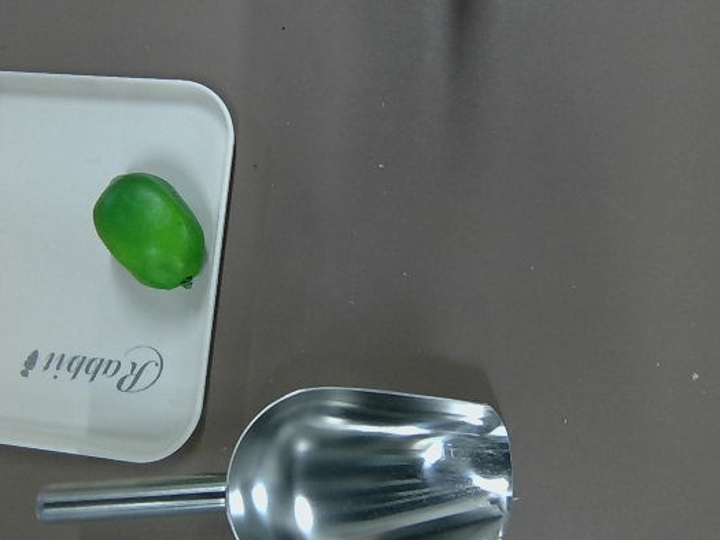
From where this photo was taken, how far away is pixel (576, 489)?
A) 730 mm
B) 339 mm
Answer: B) 339 mm
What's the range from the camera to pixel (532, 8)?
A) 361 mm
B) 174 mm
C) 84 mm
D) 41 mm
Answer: A) 361 mm
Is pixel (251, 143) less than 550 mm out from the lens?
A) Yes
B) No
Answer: A) Yes
